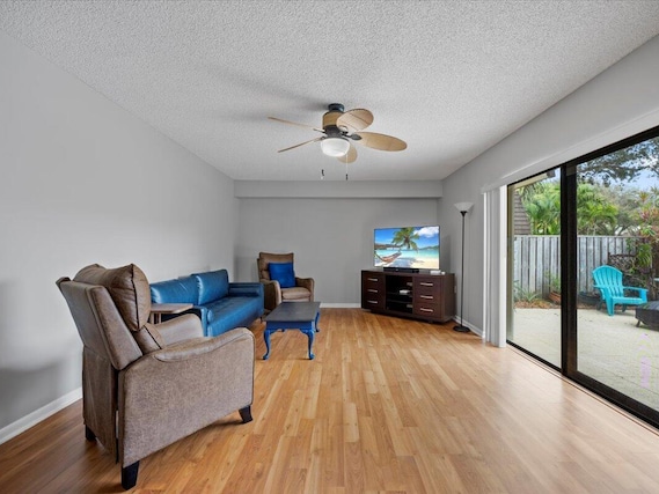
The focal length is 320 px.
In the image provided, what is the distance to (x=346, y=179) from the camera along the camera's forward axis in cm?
556

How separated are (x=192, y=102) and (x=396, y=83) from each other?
172 centimetres

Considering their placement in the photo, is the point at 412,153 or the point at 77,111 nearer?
the point at 77,111

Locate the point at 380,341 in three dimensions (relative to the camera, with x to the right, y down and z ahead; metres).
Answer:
(0.62, 1.15, 3.84)

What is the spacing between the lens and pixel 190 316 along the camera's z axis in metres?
2.41

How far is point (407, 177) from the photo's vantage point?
5.52 m

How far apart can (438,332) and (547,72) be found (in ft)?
10.5

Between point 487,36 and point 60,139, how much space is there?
9.36 feet

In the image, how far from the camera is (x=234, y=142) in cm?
380

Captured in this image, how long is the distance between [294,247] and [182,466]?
4705mm

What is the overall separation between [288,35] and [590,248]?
2.71 metres

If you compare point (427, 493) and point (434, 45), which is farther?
point (434, 45)

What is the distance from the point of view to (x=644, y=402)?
2.05 metres

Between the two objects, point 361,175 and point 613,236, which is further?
point 361,175

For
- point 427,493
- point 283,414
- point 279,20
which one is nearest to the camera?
point 427,493

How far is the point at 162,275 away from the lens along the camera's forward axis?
355 cm

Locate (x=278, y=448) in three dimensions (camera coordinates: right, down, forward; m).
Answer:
(-0.28, 1.11, 1.76)

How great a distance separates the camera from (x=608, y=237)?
2.35 meters

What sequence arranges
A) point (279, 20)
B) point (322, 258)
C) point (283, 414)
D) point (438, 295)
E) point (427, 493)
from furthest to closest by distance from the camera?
point (322, 258) → point (438, 295) → point (283, 414) → point (279, 20) → point (427, 493)

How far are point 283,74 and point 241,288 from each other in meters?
3.13

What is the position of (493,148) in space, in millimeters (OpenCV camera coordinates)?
(1965, -1174, 3765)

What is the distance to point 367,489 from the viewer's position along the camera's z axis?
1.44 meters

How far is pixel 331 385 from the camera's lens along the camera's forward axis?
2570 mm
